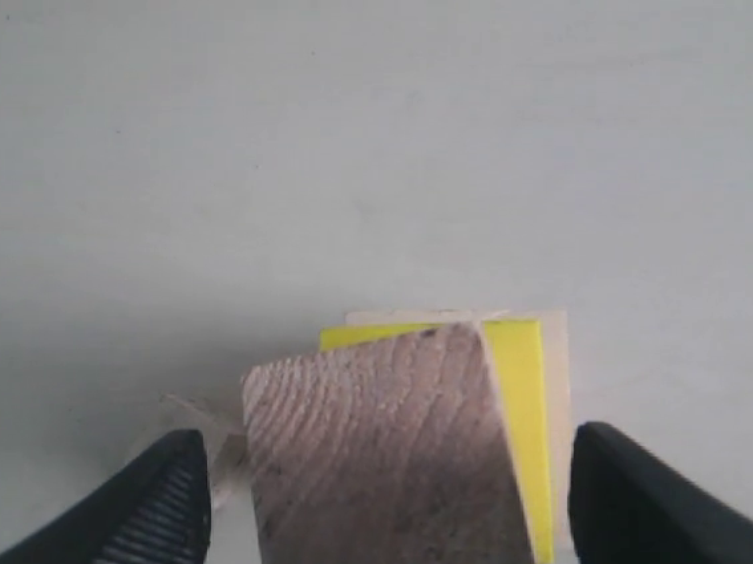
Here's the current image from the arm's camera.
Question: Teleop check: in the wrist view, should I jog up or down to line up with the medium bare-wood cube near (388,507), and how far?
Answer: down 4 millimeters

